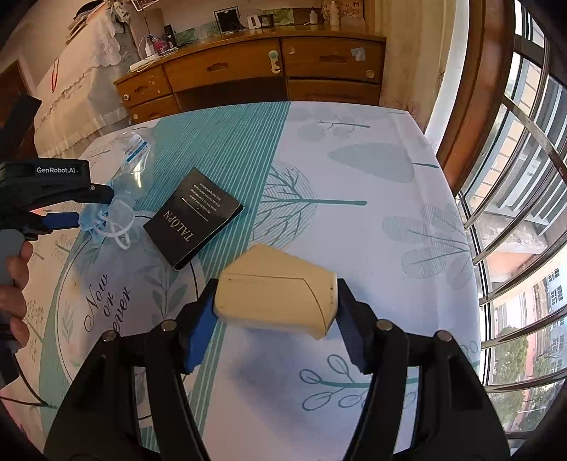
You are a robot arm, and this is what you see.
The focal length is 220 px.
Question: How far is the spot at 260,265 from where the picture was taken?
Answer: around 10.8cm

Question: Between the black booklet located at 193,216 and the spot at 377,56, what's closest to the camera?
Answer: the black booklet located at 193,216

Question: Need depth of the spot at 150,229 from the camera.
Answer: around 16.4cm

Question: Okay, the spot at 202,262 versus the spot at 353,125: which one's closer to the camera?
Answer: the spot at 202,262

